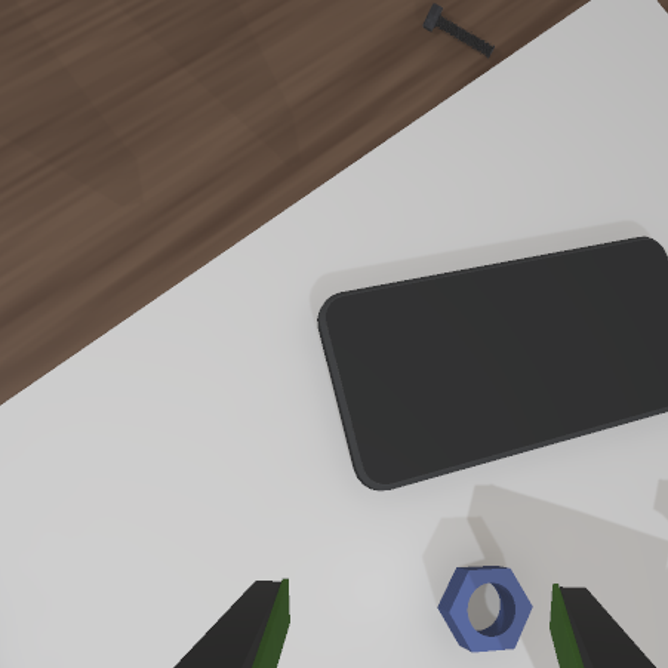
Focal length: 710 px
Q1. Question for the scene: gripper goes 0.1 metres ahead in its facing direction — is the nut still beyond it?
Options: No | Yes
A1. No

Q2. Which one are the fingertips closer to: the bolt or the phone?
Options: the phone | the bolt
A2. the phone

Q3. Which way, and how far, should the hand shift sideways to be centered on the nut?
Options: 0.028 metres left | 0.028 metres right
A3. 0.028 metres right

